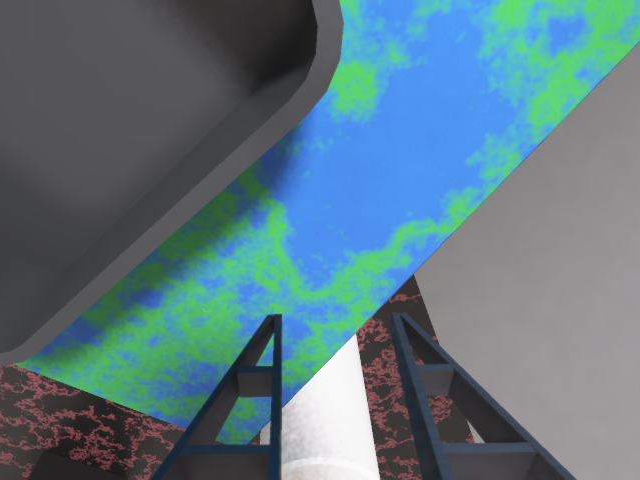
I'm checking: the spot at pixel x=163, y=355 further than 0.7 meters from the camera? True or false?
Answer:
False
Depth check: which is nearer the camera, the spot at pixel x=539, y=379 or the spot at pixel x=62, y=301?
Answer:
The spot at pixel x=62, y=301
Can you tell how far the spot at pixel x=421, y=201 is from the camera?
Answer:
0.239 meters
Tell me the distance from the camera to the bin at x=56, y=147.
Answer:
0.209 meters
